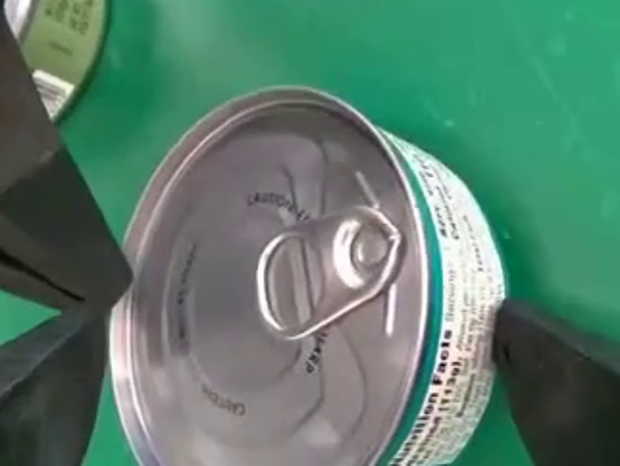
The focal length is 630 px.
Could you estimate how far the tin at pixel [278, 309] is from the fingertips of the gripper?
It measures 1.2 cm.

